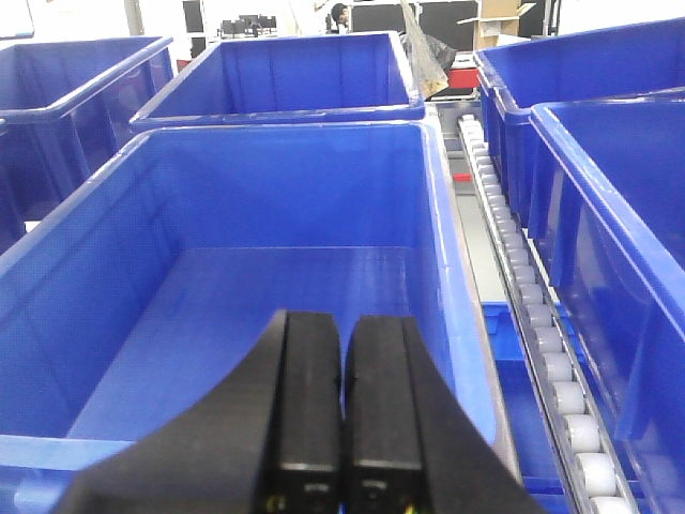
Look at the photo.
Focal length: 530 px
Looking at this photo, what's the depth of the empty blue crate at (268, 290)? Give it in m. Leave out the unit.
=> 0.599
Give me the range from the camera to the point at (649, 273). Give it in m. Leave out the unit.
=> 0.327
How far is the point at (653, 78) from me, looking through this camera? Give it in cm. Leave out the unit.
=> 90.6
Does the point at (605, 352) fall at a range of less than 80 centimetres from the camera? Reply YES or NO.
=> YES.
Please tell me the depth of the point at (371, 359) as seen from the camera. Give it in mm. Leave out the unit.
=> 102
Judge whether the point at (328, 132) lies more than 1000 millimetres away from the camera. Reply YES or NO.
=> NO.
